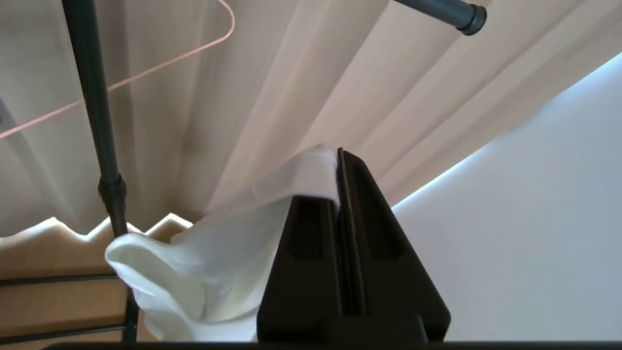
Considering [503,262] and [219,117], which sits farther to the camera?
[503,262]

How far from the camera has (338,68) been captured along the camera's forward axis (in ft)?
2.104

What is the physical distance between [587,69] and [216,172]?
0.992m

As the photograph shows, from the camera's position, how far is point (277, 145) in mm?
871

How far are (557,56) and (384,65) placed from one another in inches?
16.76

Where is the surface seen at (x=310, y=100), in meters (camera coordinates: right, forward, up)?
(0.000, 0.721, 0.169)

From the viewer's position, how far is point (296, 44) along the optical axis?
584 mm

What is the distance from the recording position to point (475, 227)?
1048 millimetres

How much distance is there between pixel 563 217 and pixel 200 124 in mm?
961

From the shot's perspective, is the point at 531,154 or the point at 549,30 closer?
the point at 549,30

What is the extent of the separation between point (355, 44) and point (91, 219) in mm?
1023

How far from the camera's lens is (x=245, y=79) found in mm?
642

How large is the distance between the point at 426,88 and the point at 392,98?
0.260 ft

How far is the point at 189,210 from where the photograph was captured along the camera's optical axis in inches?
45.66

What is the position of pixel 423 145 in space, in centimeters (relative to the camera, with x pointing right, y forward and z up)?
(34.7, 97.6, 9.1)

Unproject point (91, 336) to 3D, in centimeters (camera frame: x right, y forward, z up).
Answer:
(-68.3, 97.5, -50.6)

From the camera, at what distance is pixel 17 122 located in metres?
0.612

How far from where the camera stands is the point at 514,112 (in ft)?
2.899

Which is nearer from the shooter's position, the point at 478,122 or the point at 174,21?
the point at 174,21

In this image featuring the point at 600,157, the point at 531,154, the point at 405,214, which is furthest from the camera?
the point at 405,214

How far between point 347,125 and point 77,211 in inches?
33.72

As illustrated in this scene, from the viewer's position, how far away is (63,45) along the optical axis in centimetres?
53.4

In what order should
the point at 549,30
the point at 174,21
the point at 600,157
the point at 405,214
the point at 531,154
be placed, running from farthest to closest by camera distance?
1. the point at 405,214
2. the point at 531,154
3. the point at 600,157
4. the point at 549,30
5. the point at 174,21
